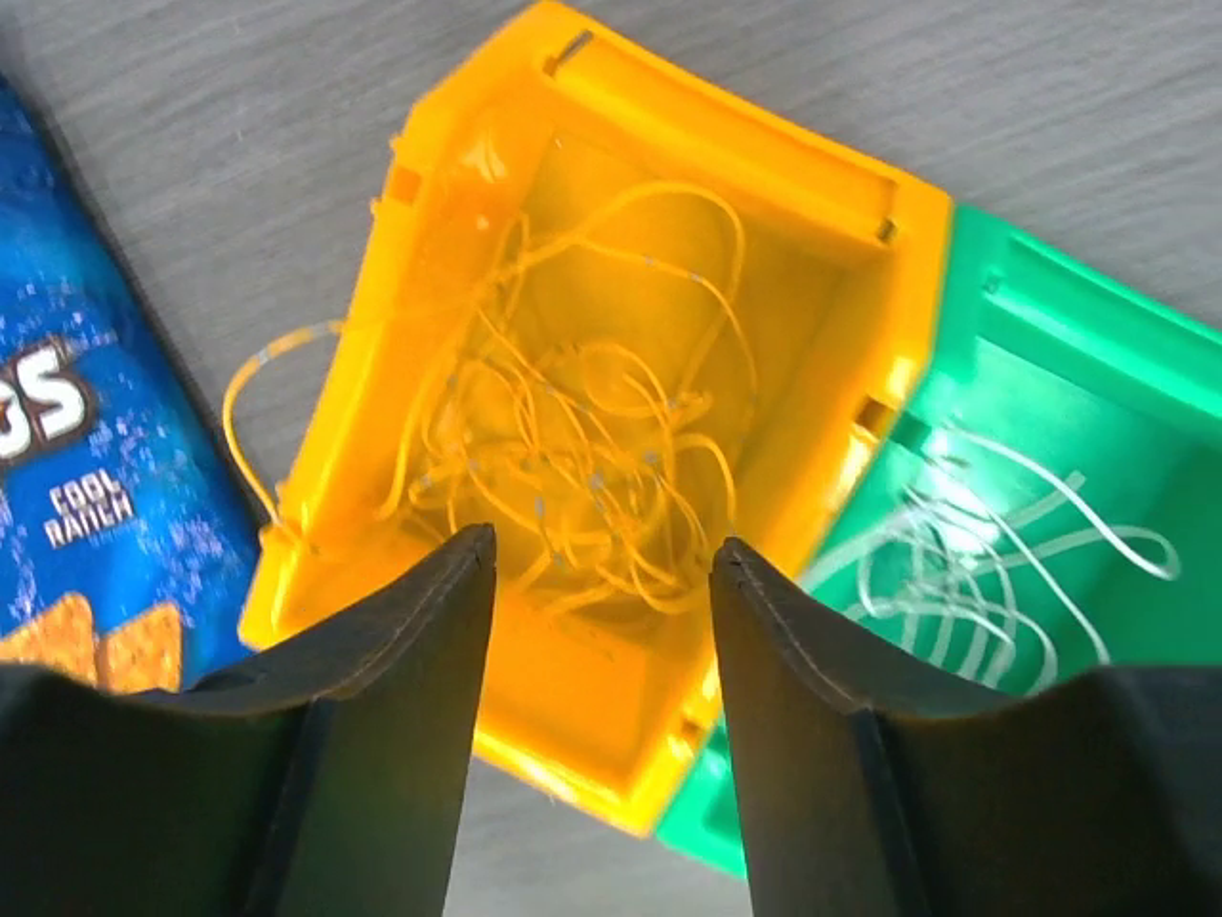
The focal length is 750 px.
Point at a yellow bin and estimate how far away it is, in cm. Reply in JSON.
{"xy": [638, 329], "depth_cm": 23.6}
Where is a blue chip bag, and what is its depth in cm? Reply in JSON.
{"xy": [128, 549], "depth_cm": 25.1}
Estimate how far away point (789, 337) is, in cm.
23.2
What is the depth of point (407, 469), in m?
0.226
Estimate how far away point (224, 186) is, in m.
0.240
